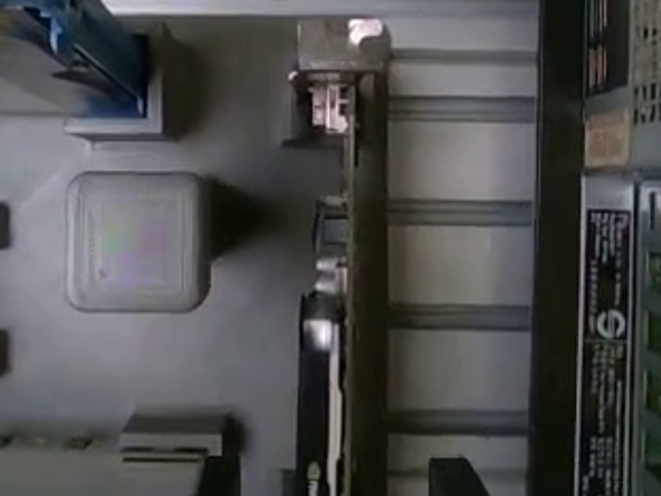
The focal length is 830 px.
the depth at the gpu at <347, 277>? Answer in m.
~0.237 meters
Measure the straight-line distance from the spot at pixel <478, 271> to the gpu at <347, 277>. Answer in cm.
~9.7 centimeters
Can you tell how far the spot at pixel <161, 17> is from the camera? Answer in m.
~0.303 meters
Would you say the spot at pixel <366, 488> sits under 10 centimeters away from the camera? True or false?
false
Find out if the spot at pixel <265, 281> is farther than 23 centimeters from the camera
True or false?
true
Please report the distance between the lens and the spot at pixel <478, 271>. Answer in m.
~0.320 meters
